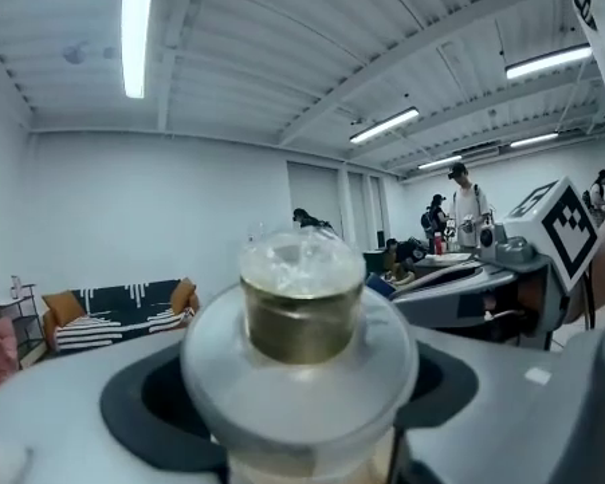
depth of the spot at [184, 220]
In cm, please. Use a full sentence.
Answer: The camera is separated from the spot at [184, 220] by 262 centimeters.
Depth estimate for the spot at [154, 144], please. In cm, please. Tell me briefly.
Answer: The spot at [154, 144] sits 232 centimeters from the camera.
Looking at this photo, is the spot at [368, 187] farther from the camera than the spot at [325, 153]?
Answer: yes
Measure the straight-line distance from the spot at [368, 187] to the spot at [197, 221]. In cm, please. Use a full sentence.
Answer: The segment joining the spot at [368, 187] and the spot at [197, 221] has a length of 444 centimeters.
Work out how far the spot at [251, 134] is from the camera's viewpoint. In cm, please. Use a full sentence.
Answer: Along the camera's viewing axis, the spot at [251, 134] is 308 centimeters out.
Depth to the spot at [197, 221], please. In cm, please. Use a full sentence.
Answer: Measured from the camera, the spot at [197, 221] is 274 centimeters away.
